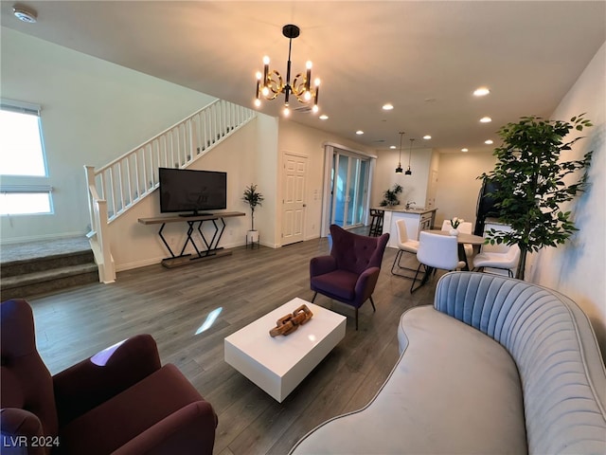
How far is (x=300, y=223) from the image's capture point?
246 inches

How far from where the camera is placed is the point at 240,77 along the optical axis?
324cm

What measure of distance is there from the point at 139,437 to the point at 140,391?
0.41 m

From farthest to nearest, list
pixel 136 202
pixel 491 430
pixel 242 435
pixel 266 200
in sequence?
pixel 266 200 → pixel 136 202 → pixel 242 435 → pixel 491 430

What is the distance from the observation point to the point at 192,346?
2.24m

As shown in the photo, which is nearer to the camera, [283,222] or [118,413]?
[118,413]

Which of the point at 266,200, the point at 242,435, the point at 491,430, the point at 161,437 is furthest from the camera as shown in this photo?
the point at 266,200

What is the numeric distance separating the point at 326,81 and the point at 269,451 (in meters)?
3.69

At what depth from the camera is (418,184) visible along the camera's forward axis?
8289 mm

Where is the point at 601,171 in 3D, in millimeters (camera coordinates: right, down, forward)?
(2206, -416, 1845)

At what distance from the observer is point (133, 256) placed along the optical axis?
3.98m

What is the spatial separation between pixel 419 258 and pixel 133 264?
4.38 m

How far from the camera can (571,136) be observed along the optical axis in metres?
2.70

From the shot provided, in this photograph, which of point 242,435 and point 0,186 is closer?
point 242,435

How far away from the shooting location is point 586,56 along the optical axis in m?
2.38

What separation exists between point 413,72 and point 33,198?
19.0ft

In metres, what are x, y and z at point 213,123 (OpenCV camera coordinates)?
(-1.78, -2.07, 4.98)

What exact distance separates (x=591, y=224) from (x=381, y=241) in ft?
5.27

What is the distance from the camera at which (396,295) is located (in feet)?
11.3

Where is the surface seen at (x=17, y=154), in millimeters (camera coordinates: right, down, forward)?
(-4303, -1092, 3766)

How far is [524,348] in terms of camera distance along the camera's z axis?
4.79 ft

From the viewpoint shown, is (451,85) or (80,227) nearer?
(451,85)

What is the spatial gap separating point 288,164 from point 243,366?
178 inches
